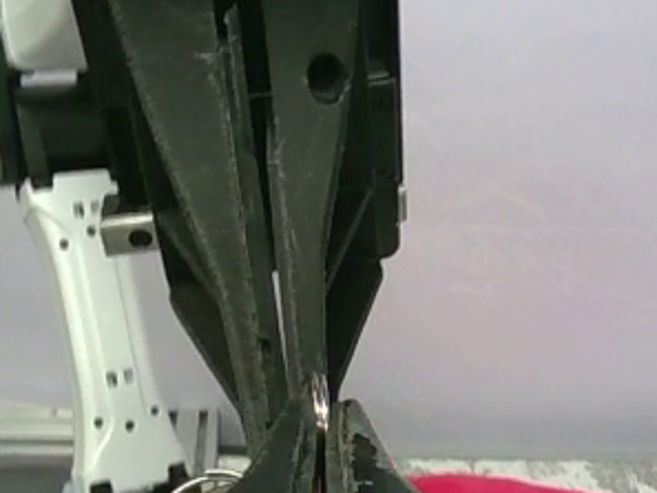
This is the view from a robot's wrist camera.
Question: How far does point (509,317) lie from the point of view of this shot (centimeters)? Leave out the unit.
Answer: 85.0

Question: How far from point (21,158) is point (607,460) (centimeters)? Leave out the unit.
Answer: 61.6

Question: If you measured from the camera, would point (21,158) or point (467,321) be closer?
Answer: point (21,158)

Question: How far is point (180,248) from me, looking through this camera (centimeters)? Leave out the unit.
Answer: 20.5

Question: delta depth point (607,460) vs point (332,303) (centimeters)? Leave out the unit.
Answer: 62.8

